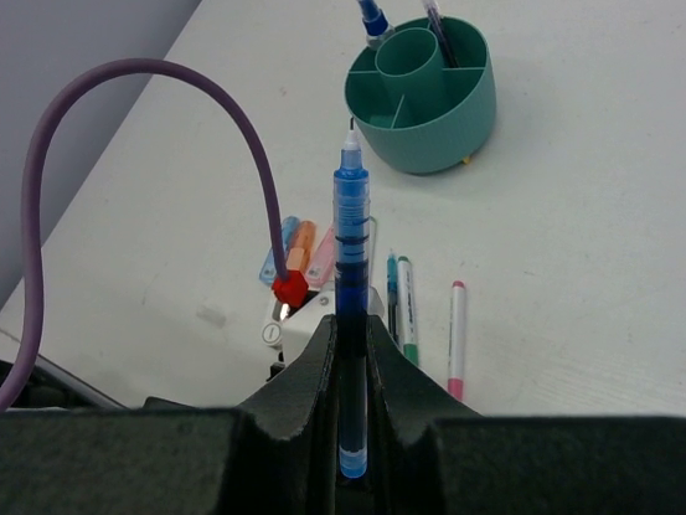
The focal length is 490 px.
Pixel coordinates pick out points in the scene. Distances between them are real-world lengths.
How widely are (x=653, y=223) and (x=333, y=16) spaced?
537 mm

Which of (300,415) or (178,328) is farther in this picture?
(178,328)

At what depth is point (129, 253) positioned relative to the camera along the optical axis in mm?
675

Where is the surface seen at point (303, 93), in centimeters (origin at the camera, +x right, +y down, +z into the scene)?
(-5.5, -22.7, 67.7)

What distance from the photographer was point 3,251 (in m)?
0.759

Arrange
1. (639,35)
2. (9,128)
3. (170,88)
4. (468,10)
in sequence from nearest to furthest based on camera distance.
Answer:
(639,35) → (468,10) → (9,128) → (170,88)

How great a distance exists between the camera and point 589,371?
39.1 cm

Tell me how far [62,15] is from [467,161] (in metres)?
0.666

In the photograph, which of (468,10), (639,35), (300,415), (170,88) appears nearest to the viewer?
(300,415)

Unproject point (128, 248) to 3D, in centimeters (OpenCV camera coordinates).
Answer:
(-29.6, -1.2, 68.0)

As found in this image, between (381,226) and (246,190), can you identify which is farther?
(246,190)

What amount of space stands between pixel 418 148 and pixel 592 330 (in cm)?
22.9

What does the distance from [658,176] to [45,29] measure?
840mm

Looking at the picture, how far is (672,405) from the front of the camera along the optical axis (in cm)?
35.9

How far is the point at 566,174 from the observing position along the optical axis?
0.473m

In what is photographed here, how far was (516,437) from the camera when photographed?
0.108 ft

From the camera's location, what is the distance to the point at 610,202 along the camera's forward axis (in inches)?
17.45

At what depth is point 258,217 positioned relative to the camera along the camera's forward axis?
1.995 ft

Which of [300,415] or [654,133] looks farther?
[654,133]

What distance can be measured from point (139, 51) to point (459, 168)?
65.3 cm

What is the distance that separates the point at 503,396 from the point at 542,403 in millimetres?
32

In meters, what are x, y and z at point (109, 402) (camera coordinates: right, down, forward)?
(-0.271, 0.169, 0.573)

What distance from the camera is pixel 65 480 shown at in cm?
3.2
